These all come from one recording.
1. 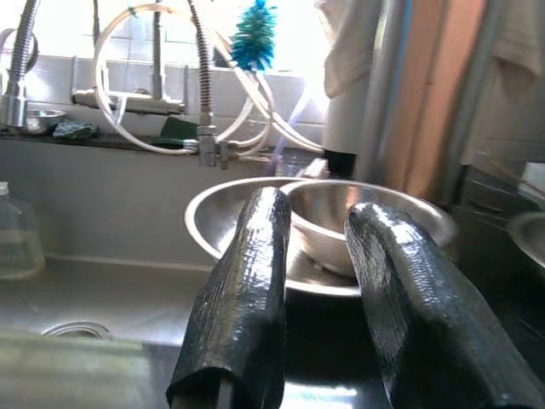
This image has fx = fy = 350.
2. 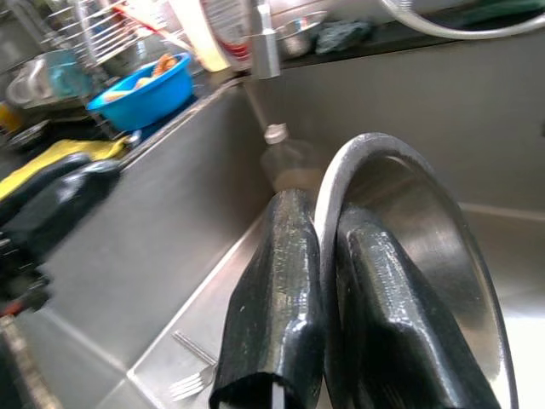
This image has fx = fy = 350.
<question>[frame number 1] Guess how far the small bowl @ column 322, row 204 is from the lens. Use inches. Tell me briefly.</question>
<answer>Roughly 11.3 inches.</answer>
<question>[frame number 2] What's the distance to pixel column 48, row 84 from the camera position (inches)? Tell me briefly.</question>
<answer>Its depth is about 25.9 inches.</answer>
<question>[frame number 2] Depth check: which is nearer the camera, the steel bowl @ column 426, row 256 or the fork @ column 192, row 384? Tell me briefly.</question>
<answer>The steel bowl is closer.</answer>
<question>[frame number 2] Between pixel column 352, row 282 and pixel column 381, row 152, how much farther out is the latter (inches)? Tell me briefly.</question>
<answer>Something like 2.2 inches.</answer>
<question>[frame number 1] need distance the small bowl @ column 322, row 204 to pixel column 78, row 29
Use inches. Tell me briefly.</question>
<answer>25.4 inches</answer>
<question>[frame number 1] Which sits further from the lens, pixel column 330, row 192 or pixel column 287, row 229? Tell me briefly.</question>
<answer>The farther one is pixel column 330, row 192.</answer>
